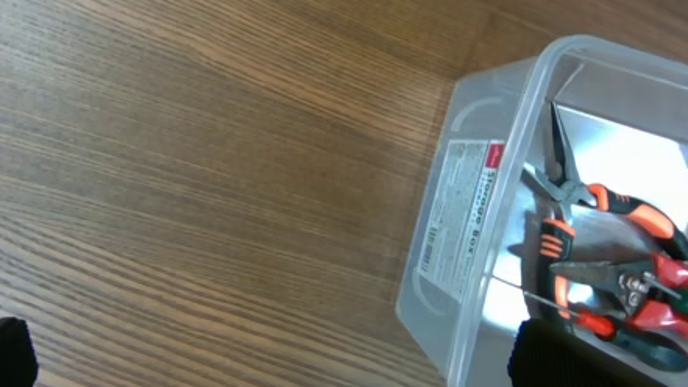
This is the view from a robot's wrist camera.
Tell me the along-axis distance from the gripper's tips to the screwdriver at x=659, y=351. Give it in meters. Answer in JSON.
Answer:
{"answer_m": 0.177}
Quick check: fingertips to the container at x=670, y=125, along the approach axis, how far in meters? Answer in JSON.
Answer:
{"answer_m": 0.253}
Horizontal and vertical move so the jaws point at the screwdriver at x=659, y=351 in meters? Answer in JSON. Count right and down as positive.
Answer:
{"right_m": 0.257, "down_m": 0.189}
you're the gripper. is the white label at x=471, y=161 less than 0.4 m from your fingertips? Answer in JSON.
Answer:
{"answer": true}
